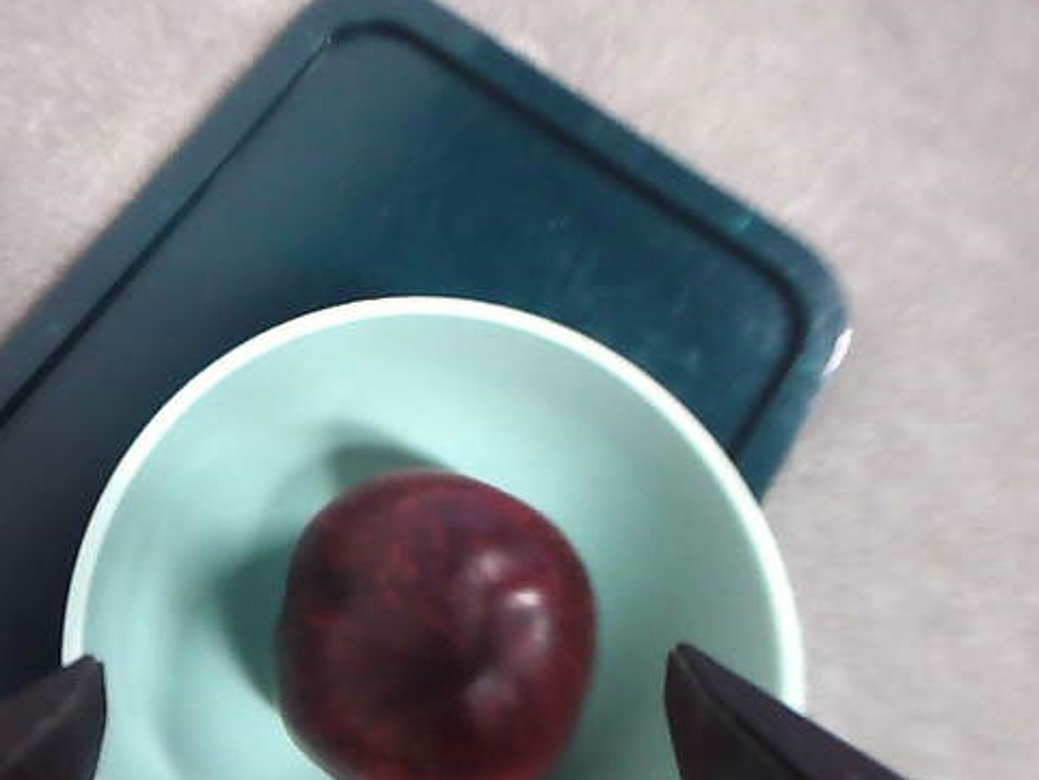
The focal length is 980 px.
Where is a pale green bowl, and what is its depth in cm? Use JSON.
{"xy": [223, 463], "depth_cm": 19.2}
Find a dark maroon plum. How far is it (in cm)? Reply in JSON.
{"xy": [437, 642], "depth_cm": 16.3}
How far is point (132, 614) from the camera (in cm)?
17.6
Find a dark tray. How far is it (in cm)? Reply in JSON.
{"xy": [502, 182], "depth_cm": 25.7}
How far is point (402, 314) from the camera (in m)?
0.182
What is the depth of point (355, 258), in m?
0.246
